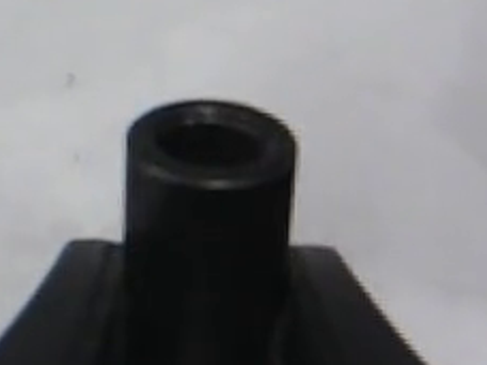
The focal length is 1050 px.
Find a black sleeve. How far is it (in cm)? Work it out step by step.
Location: (210, 267)
Endpoints: (123, 271), (290, 278)
Apparent size = sqrt((290 - 123)^2 + (278 - 271)^2) = 167 px
True size ≈ 1.8 cm
Depth = focal length * true size / apparent size = 1050 * 1.8 / 167 = 11.3 cm
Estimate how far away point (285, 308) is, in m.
0.107
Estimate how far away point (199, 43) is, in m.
0.584
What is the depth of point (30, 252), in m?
0.425
